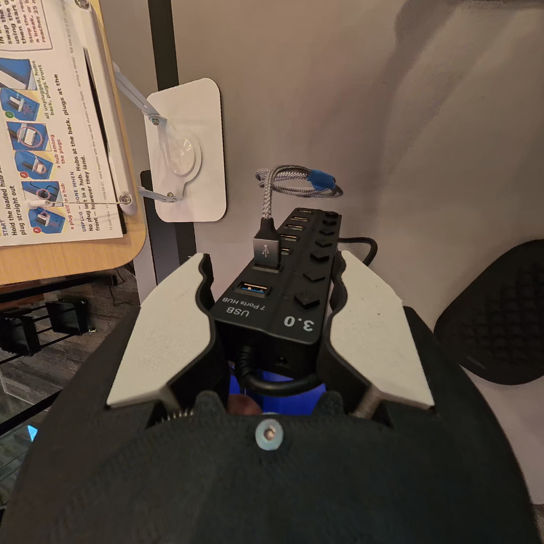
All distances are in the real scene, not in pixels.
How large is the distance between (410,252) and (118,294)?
6.268ft

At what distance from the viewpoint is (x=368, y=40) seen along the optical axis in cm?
29.7

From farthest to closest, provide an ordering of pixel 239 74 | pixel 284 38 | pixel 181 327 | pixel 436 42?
pixel 239 74 → pixel 284 38 → pixel 436 42 → pixel 181 327

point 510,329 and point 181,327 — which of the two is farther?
point 510,329

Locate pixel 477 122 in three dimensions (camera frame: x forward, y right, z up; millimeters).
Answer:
(276, 240, 175)

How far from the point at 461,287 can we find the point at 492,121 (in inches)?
7.87

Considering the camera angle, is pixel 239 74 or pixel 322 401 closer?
pixel 322 401

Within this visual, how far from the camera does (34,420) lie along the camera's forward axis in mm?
2728

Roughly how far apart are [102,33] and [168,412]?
0.387m

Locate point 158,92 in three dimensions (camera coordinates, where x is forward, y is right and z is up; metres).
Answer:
(0.417, -0.204, 0.319)

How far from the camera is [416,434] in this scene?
5.2cm

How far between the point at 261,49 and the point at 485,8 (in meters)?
0.266

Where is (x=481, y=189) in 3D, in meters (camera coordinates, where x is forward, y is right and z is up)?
(0.288, 0.256, 0.101)

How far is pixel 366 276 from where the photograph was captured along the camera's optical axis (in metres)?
0.104

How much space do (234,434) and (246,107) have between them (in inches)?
17.15

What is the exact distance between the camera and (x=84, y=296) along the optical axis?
1.857 meters

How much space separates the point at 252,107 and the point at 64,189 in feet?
0.922

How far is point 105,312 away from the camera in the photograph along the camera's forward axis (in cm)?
180.4

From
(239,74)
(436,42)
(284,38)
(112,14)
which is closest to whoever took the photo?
(436,42)

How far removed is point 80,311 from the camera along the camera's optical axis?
1.788m

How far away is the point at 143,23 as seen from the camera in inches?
15.84

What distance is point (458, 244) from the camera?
30.8cm
